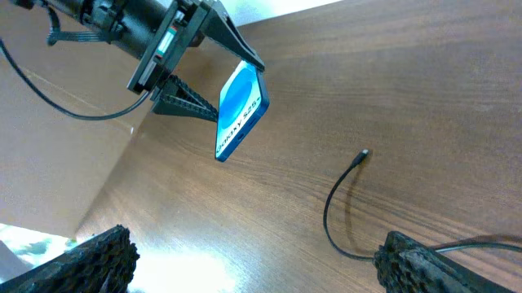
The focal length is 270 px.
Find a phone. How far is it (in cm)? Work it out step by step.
Pixel: (243, 96)
Edge pixels: (216, 139), (262, 74)
Size in the image = √((262 − 216)² + (139 − 74)²) = 80 px
True size ≈ 7.8 cm
Distance from the camera = focal length × true size ÷ size in the image = 270 × 7.8 ÷ 80 = 26.3 cm
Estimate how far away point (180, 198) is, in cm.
57.7
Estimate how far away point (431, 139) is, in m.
0.319
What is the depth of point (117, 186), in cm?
80.8
